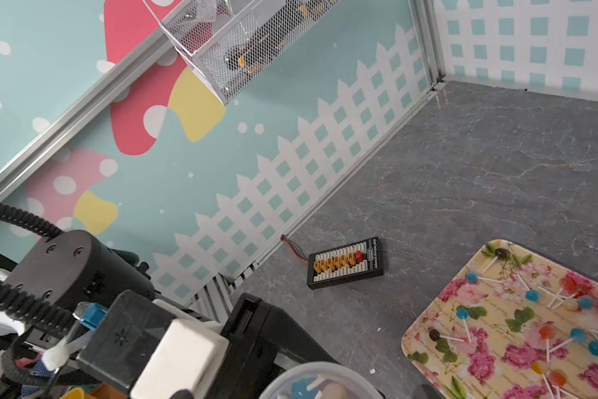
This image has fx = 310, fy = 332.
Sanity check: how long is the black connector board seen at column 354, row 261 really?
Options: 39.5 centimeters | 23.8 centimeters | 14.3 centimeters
14.3 centimeters
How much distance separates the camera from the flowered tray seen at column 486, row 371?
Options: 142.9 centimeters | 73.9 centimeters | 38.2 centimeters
38.2 centimeters
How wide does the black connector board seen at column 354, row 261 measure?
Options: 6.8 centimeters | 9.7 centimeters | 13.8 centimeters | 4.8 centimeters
6.8 centimeters
